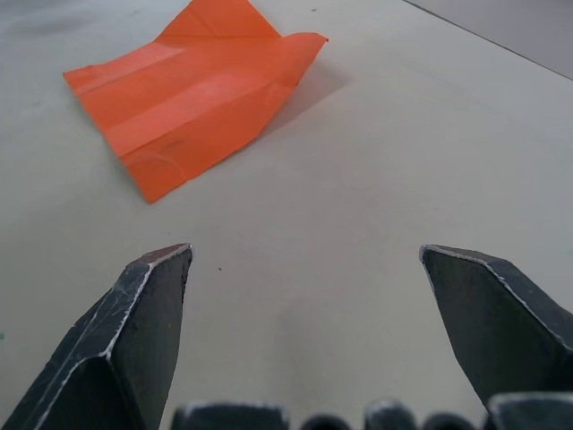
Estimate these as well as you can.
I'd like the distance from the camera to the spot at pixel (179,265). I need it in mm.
92 mm.
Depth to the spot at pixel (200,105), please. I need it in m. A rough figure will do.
0.23 m.
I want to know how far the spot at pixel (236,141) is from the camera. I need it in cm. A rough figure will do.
21 cm.
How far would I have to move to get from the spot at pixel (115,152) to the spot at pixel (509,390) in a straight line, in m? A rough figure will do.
0.22 m.
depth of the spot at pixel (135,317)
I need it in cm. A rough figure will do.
6 cm.
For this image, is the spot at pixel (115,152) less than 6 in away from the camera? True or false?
False.
